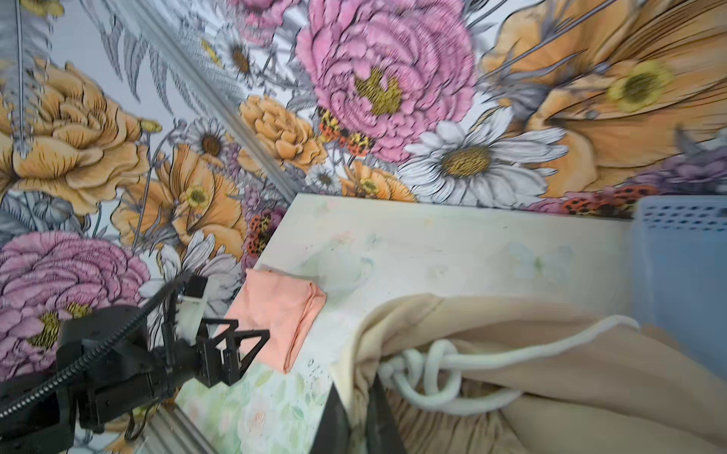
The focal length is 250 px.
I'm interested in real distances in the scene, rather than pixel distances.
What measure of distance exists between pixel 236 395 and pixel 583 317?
0.727 meters

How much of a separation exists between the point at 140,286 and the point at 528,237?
36.18 inches

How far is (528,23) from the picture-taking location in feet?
1.086

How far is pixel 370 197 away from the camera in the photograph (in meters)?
0.821

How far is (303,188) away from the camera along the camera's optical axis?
956 millimetres

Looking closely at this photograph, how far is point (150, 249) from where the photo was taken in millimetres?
647

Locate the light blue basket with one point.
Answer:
(681, 283)

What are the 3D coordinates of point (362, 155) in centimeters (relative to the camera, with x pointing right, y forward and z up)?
(1.3, 67.2, 20.5)

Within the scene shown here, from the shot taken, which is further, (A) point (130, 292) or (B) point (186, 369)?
(A) point (130, 292)

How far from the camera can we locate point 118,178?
0.579 m

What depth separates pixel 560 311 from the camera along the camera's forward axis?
130 mm

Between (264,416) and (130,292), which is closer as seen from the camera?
(264,416)

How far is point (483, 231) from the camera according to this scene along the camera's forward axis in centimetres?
58.4

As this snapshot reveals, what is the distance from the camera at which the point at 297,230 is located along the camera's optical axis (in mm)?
854

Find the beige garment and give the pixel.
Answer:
(531, 326)

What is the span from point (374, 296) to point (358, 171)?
336 mm

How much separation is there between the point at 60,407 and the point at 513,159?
2.349 feet

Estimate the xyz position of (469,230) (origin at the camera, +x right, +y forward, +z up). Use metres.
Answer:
(0.265, 0.600, 0.017)

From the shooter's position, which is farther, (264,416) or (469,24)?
(264,416)
